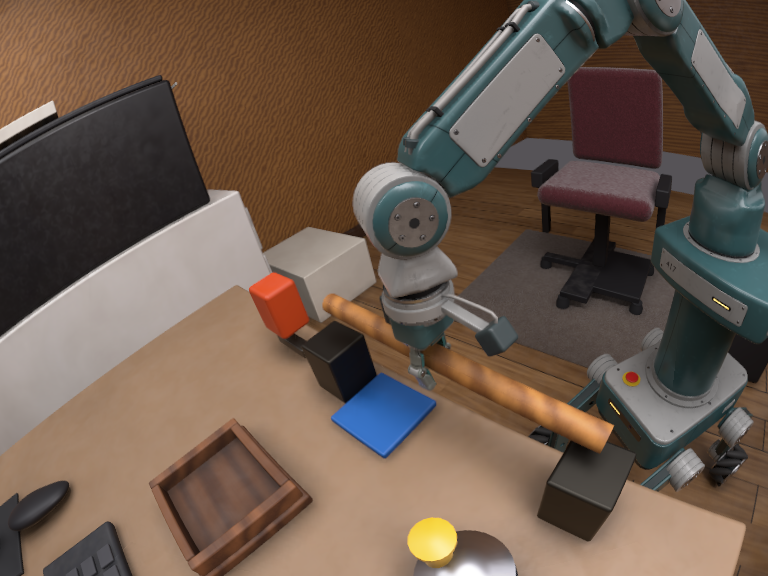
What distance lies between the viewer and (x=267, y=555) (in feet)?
1.151

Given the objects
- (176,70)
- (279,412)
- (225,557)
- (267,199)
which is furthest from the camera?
(267,199)

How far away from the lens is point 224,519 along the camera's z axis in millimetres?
378

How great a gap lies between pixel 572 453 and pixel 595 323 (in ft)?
4.814

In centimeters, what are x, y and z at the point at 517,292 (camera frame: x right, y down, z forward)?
(69.4, 2.3, 186.7)

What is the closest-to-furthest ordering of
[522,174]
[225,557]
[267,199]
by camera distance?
[225,557]
[267,199]
[522,174]

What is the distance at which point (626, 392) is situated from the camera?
2.356 ft

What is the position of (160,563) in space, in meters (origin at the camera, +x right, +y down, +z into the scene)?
(-0.296, 0.365, 0.339)

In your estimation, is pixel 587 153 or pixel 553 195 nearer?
pixel 553 195

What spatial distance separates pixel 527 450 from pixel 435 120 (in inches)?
15.02

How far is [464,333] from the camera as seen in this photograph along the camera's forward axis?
67.56 inches

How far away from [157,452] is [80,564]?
0.245m

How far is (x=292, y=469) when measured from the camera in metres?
0.457

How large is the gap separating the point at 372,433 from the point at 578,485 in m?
0.276

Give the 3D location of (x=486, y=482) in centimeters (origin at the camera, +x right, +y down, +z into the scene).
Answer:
(12.0, 22.7, 38.6)

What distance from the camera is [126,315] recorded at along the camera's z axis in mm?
1217

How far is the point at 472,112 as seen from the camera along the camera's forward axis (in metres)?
0.260

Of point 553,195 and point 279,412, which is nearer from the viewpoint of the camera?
point 279,412

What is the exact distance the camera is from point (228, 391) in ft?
2.017

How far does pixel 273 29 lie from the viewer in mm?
1942

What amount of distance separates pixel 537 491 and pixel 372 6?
320.6cm

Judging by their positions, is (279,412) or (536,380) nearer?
(279,412)

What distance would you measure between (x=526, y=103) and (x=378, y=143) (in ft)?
9.056
